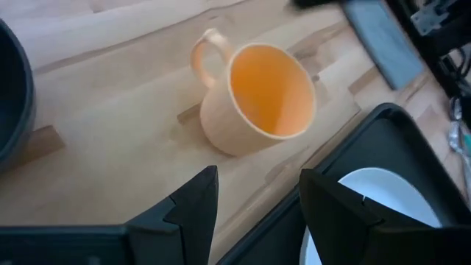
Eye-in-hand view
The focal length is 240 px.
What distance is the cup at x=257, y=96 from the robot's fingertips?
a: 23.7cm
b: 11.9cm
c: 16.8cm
c
